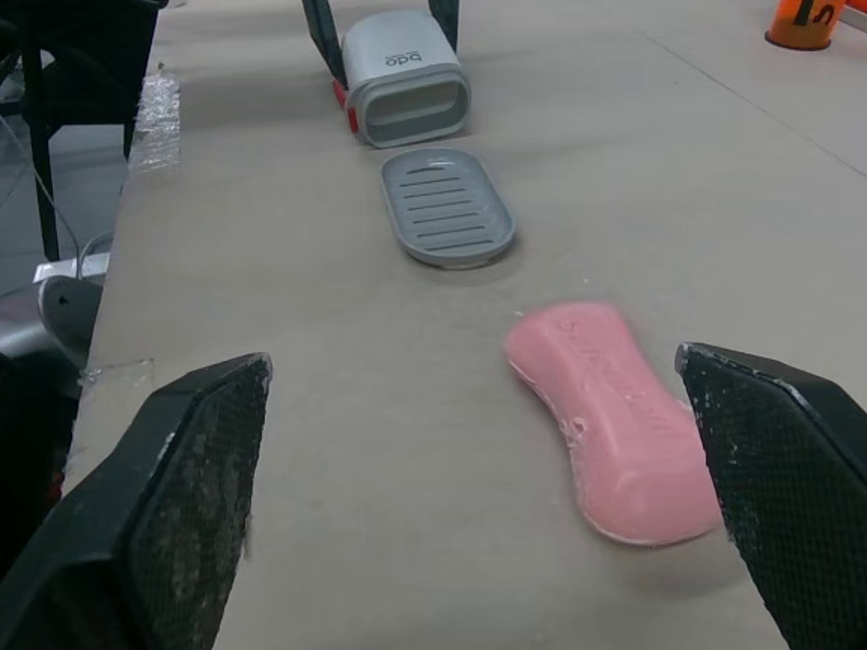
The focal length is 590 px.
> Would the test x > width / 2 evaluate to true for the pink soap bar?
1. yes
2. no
1
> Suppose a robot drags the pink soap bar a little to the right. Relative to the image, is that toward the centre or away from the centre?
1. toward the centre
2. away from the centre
2
